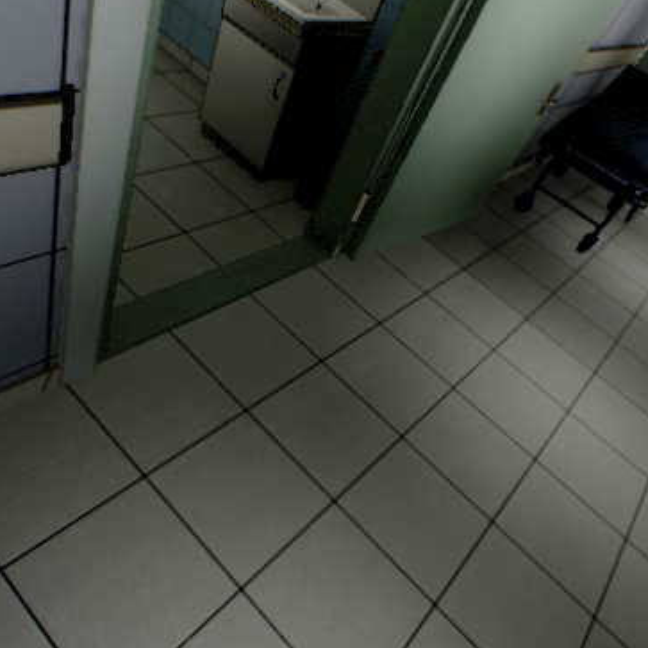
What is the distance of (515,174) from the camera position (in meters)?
5.21

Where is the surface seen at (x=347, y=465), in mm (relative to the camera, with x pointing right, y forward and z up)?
(91, 2305, -574)

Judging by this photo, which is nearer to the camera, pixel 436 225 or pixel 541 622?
pixel 541 622

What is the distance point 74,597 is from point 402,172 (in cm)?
233

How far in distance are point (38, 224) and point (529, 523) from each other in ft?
7.20

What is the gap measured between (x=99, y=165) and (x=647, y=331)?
3860 millimetres

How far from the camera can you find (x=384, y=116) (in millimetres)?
2743

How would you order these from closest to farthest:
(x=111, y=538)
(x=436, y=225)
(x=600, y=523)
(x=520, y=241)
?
1. (x=111, y=538)
2. (x=600, y=523)
3. (x=436, y=225)
4. (x=520, y=241)

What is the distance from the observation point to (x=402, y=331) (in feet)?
10.00

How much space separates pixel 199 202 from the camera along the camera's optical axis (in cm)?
318

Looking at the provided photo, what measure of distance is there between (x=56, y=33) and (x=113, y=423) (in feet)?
4.26

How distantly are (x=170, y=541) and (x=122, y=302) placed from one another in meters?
1.09

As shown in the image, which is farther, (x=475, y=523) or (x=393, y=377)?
(x=393, y=377)

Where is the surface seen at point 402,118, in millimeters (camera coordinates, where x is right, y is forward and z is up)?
(369, 2749, 972)

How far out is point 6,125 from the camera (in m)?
1.22

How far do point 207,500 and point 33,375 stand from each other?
0.75 m

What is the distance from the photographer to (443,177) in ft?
10.9

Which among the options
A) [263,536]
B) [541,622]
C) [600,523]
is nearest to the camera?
[263,536]

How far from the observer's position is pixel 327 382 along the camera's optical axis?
2582mm

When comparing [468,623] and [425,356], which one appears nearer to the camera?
[468,623]

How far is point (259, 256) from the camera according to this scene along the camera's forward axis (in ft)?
9.83

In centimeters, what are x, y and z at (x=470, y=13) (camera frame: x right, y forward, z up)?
(61, 243, 129)

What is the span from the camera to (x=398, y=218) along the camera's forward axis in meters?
3.31
